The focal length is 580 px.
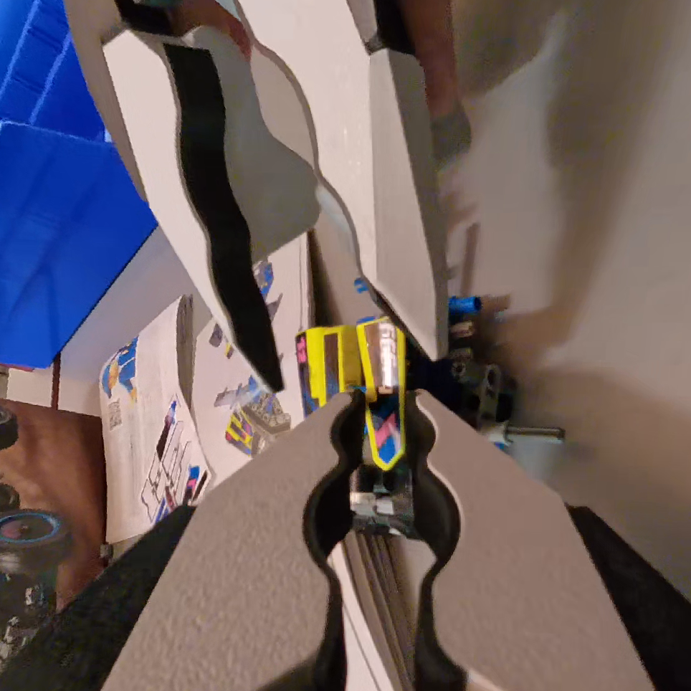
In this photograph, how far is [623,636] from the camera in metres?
0.066

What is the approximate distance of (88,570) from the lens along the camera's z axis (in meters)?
0.354

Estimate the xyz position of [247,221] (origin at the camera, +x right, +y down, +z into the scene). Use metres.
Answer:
(-0.029, -0.035, 0.188)

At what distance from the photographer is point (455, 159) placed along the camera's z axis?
226 millimetres

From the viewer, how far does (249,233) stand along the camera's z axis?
0.183 meters

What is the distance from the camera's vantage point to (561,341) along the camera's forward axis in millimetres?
169

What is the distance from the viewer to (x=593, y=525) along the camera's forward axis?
0.284ft

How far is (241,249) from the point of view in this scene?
0.181 m

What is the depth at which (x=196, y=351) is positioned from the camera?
1.127 ft

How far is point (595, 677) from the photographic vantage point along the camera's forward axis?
0.200 feet
